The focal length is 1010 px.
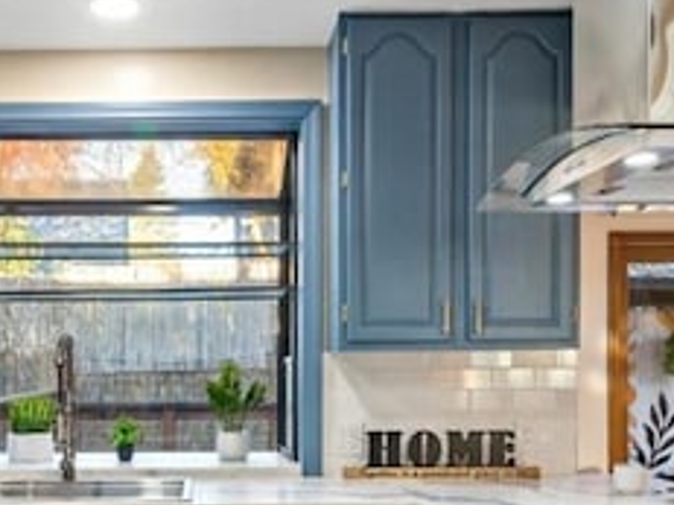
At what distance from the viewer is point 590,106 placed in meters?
2.43

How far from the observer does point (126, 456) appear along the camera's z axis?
3.61m

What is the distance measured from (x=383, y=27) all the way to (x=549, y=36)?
55cm

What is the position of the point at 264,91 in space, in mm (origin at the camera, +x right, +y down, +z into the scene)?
(-278, -570, 3716)

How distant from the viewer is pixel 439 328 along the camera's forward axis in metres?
3.42

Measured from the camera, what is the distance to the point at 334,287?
3.48 metres

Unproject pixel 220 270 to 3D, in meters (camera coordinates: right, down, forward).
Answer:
(-0.45, 0.07, 3.84)

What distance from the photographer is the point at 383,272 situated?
341 cm

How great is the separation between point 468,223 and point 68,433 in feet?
5.03

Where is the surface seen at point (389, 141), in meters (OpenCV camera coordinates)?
(0.16, -0.36, 3.46)

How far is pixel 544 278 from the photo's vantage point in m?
3.48

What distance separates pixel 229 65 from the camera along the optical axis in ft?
12.2

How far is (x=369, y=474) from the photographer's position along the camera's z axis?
3.51 metres

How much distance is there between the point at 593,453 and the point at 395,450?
0.70m

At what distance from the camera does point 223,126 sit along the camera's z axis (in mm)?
3714

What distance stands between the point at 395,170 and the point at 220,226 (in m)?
0.77

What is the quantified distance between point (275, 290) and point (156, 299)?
452 mm

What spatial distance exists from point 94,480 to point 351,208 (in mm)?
1298
